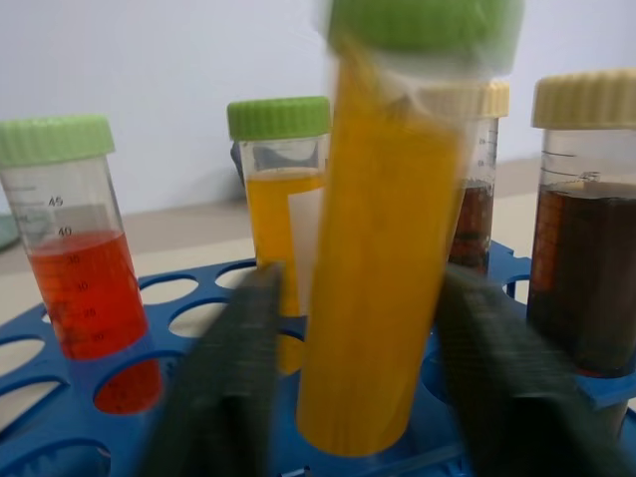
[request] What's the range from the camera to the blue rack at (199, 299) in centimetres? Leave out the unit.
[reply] 17.0
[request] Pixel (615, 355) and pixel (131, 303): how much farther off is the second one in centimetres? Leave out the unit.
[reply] 3.6
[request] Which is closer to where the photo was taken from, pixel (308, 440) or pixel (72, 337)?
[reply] pixel (308, 440)
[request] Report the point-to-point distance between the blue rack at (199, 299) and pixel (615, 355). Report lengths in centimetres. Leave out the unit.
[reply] 14.6
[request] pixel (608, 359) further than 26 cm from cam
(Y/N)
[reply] N
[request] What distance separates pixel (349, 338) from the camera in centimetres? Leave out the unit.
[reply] 8.9
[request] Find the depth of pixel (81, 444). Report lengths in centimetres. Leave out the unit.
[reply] 9.6
